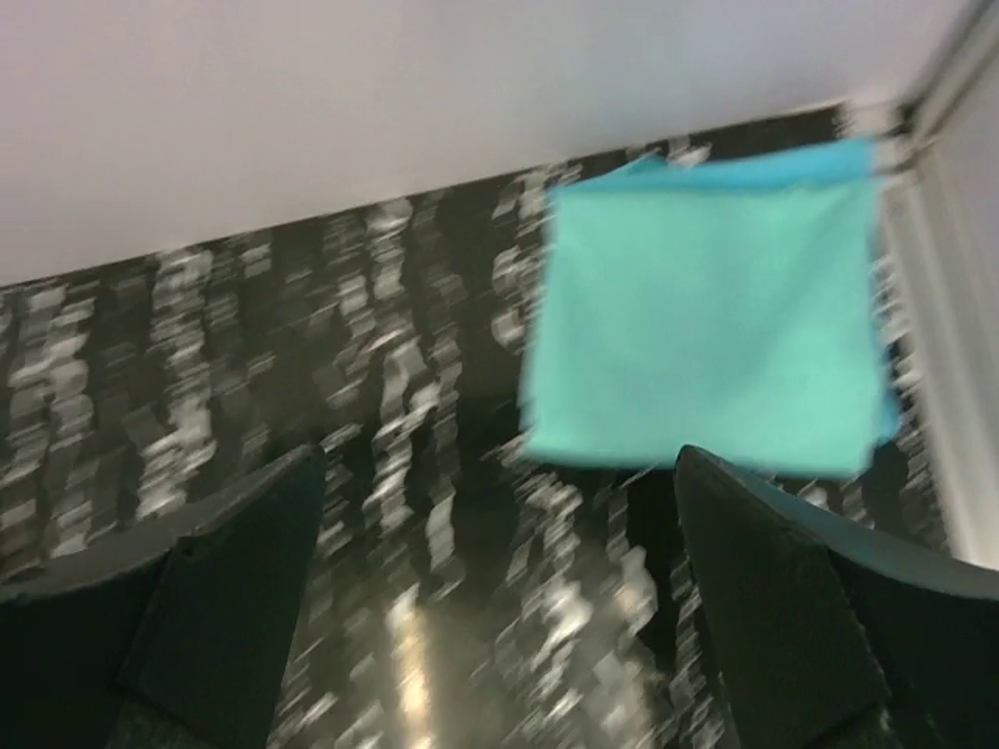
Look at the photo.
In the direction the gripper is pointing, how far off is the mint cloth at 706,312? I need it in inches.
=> 9.1 in
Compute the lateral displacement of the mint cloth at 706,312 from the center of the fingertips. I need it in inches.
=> 5.6 in to the right
